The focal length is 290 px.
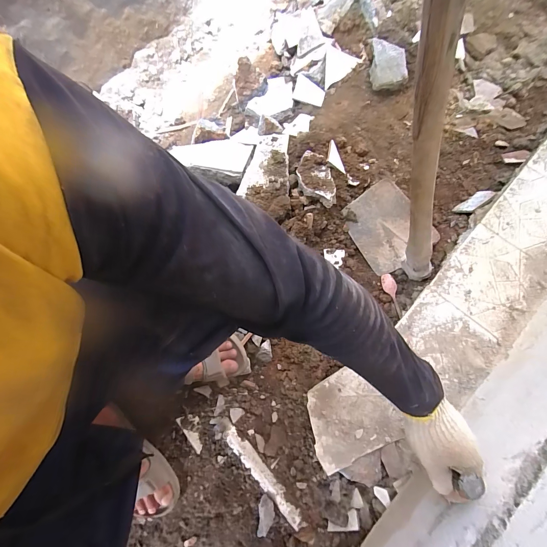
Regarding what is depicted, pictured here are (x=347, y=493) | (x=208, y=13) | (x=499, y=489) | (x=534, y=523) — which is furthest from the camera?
(x=208, y=13)

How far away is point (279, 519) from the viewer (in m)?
0.592

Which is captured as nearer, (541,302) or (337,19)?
(541,302)

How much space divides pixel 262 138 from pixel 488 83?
0.711 meters

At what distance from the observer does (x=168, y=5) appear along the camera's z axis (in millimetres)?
939

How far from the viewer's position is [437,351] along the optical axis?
59.3 cm

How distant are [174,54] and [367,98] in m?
0.664

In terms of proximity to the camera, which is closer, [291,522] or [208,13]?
[291,522]

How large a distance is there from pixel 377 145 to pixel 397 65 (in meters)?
0.250

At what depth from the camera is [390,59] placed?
0.842 m

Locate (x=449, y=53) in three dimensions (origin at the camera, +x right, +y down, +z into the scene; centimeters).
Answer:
(15.5, -19.4, 25.8)

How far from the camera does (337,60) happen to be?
34.66 inches

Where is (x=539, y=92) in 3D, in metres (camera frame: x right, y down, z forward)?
(0.773, -0.527, 0.850)

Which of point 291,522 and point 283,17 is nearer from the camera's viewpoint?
point 291,522

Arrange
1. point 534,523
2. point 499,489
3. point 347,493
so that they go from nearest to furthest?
point 534,523 → point 499,489 → point 347,493

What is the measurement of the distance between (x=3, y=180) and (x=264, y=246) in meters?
0.150

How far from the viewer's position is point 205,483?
613 mm

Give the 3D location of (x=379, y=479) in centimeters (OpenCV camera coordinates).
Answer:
(20.0, 38.8, 55.1)

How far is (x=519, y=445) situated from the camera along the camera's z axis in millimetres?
388

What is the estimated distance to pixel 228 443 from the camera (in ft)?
2.073

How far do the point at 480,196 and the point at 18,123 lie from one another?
911 millimetres

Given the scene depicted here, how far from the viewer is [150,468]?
586 millimetres

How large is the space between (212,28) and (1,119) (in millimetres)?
1209
